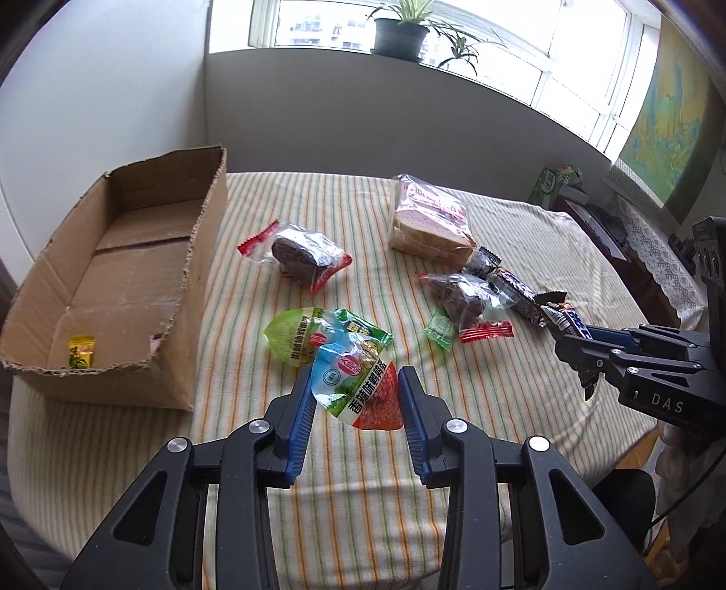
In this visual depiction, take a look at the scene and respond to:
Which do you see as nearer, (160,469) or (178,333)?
(160,469)

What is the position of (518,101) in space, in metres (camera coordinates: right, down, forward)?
(0.485, -0.603, 0.576)

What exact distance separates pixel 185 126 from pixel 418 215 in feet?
1.951

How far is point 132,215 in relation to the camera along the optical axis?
23.6cm

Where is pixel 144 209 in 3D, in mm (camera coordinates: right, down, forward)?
(-254, -109, 246)

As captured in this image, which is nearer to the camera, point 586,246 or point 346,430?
point 346,430

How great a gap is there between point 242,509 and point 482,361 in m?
0.191

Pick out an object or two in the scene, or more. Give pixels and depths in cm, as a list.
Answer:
- blue-and-red packet [358, 390]: 10.2 cm

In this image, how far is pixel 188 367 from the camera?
0.433 feet

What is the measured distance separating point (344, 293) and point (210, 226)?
4.74 inches

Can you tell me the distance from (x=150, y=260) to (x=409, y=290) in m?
0.235

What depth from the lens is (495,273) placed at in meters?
0.242

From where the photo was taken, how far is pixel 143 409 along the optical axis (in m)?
0.126

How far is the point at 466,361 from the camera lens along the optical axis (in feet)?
0.630

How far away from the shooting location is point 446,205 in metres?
0.271

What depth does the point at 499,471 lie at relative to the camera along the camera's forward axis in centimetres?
6.1

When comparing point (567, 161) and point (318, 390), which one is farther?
point (567, 161)

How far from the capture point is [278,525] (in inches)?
4.13
